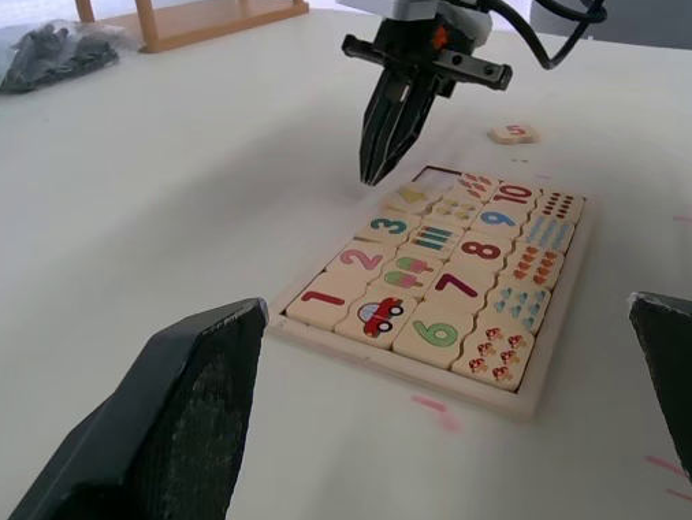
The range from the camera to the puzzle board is 26.4 cm.
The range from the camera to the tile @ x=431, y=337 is 23.7 cm.
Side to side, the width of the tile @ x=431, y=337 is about 2.6 cm.
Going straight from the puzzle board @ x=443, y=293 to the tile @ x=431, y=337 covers 3.3 cm.
